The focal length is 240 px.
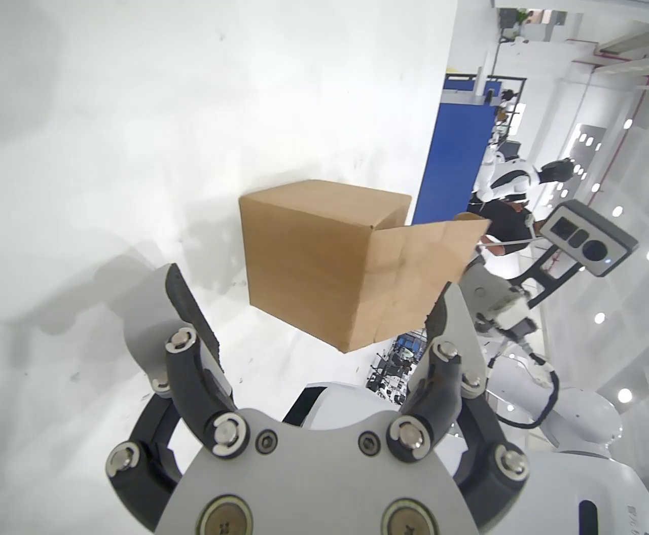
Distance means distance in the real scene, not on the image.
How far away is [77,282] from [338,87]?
0.209 metres

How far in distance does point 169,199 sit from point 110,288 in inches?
1.73

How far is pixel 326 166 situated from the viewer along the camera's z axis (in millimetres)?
208

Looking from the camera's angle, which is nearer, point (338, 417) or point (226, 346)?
point (226, 346)

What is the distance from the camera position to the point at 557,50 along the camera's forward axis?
4.352m

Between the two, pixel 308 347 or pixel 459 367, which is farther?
pixel 308 347

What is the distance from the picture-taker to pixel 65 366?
0.087m

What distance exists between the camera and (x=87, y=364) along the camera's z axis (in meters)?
0.095

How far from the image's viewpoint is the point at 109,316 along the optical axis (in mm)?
98

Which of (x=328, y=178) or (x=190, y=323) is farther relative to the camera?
(x=328, y=178)

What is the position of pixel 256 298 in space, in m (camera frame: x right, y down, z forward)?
(-0.042, 0.017, 0.172)

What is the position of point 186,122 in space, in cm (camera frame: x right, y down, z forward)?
(-5.5, -6.4, 9.9)

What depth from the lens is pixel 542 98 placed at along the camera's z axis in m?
4.932

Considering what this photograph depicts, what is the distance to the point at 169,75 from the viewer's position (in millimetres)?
87

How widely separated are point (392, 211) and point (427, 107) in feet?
1.419

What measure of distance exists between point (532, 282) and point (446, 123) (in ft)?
3.013

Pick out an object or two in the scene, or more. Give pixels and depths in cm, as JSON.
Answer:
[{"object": "carton", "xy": [305, 264], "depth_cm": 13.4}]

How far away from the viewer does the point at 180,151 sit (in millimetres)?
101
